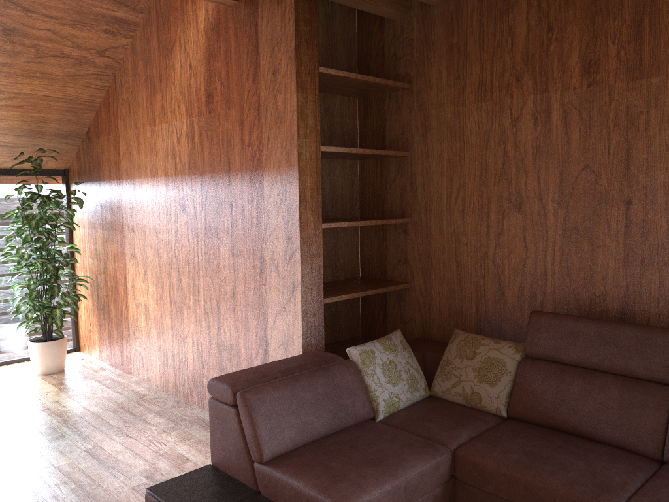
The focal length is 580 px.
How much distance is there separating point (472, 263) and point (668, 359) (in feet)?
3.58

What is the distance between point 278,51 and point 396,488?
2.00 metres

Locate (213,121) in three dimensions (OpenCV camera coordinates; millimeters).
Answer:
(-723, -740, 3221)

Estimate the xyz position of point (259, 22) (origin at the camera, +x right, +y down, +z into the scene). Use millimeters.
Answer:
(-420, -1145, 2862)

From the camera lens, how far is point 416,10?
3.20m

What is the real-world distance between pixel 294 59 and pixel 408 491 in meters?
1.92

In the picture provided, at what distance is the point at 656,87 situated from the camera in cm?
238

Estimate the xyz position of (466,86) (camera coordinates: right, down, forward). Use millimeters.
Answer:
(637, -874, 3019)

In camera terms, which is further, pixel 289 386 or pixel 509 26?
pixel 509 26

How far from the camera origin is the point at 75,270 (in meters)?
4.93

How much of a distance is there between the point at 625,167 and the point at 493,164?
0.64 m

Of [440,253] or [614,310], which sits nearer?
[614,310]

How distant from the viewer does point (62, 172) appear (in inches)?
190

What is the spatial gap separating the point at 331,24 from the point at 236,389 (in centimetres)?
221

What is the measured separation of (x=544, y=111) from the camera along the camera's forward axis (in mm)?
2727

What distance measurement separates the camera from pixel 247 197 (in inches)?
120

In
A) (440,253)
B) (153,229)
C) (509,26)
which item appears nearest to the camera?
(509,26)

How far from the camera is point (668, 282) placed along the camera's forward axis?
2404 millimetres

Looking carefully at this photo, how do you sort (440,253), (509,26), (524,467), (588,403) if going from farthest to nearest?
(440,253), (509,26), (588,403), (524,467)

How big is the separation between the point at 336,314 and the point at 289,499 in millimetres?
1595

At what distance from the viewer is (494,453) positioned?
2.20m

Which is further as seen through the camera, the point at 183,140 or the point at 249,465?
the point at 183,140

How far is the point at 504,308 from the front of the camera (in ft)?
9.73
